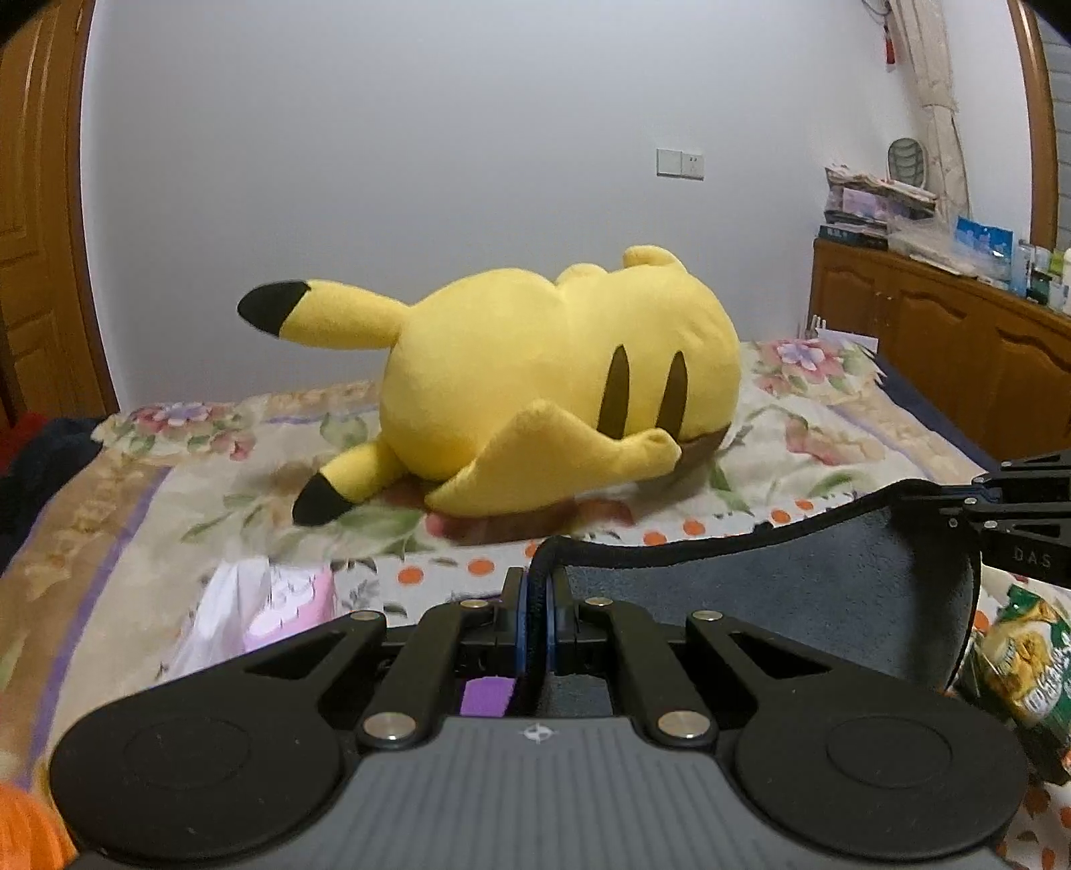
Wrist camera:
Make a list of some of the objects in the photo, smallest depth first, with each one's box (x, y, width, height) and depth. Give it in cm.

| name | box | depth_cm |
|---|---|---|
| pink tissue pack | [243, 566, 92, 86] | 27.1 |
| yellow plush toy | [238, 246, 502, 279] | 43.1 |
| wooden door | [880, 270, 99, 158] | 112.3 |
| white wall switch | [657, 149, 25, 28] | 134.3 |
| white wall switch | [680, 153, 24, 27] | 135.7 |
| wooden door | [811, 243, 77, 97] | 143.9 |

